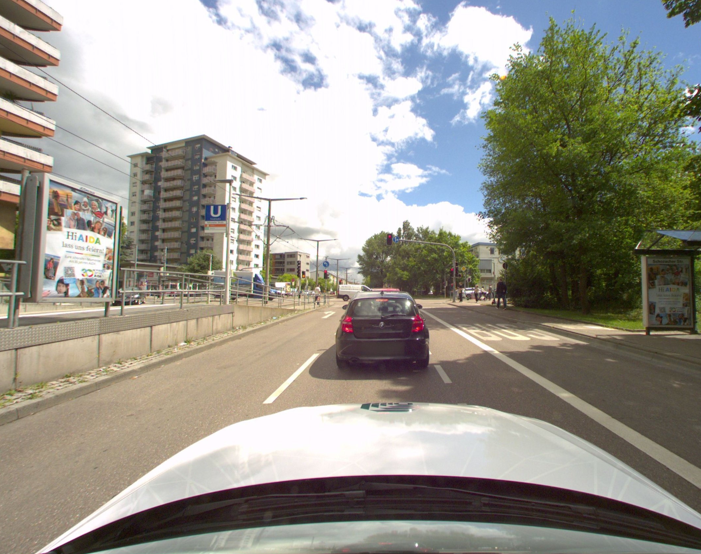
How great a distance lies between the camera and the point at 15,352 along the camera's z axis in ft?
15.3

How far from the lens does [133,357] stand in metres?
6.66

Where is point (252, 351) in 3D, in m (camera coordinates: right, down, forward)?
(-2.24, 1.72, 7.74)

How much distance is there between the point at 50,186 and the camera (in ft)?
17.3

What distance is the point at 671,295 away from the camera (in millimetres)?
8090

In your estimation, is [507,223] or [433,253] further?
[433,253]

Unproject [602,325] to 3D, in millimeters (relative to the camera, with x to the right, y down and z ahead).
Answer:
(8634, 1632, 10025)

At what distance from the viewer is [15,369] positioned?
4.67 metres

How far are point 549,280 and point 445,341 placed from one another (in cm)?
1762

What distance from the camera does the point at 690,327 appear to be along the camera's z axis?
9614 mm

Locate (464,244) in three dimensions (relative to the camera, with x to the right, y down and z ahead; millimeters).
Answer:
(20957, -5761, 55875)

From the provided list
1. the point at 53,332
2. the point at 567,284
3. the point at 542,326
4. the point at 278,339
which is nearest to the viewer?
the point at 53,332

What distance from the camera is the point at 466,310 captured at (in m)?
19.0

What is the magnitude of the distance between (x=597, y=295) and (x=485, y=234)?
314 inches

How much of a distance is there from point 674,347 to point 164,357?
10.6 metres

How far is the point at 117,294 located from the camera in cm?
644

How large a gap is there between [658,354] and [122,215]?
10787 millimetres

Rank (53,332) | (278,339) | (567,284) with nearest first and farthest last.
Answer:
(53,332)
(278,339)
(567,284)

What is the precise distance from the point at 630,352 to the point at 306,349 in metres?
7.31

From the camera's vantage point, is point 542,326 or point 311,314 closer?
point 542,326

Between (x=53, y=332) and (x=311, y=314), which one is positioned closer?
(x=53, y=332)

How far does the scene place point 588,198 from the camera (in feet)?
47.5

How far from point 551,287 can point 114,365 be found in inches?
980
